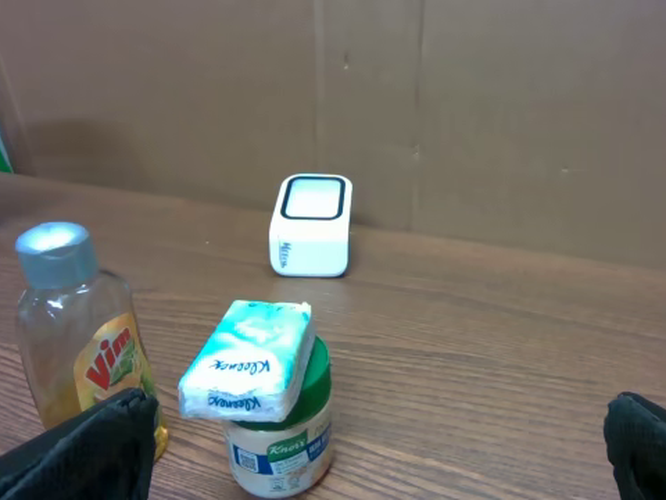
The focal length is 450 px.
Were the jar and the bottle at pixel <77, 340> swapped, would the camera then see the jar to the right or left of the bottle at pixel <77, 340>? left
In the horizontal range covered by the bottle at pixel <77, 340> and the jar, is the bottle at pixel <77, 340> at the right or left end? left
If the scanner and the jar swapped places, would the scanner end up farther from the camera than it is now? no
